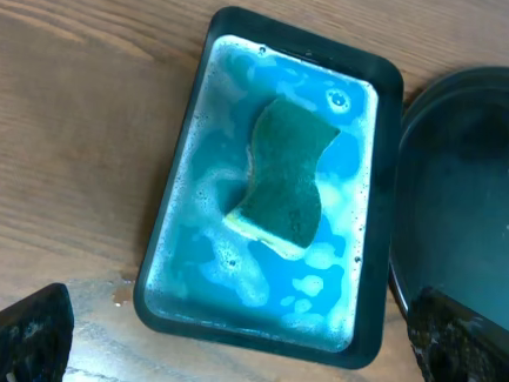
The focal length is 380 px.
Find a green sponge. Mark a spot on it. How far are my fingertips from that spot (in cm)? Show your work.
Where the fingertips would meet: pixel (238, 306), depth ~ 9.5 cm
Green sponge: pixel (276, 215), depth ~ 29.6 cm
Forward = object depth - fingertip depth = 29.6 - 9.5 = 20.1 cm
Right of the fingertips ~ 2.8 cm
Down from the fingertips ~ 0.1 cm
Total distance = sqrt(forward**2 + right**2 + down**2) = sqrt(20.1**2 + 2.8**2 + 0.1**2) = 20.3 cm
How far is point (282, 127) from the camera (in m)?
0.319
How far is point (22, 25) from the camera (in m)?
0.320
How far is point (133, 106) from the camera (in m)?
0.324
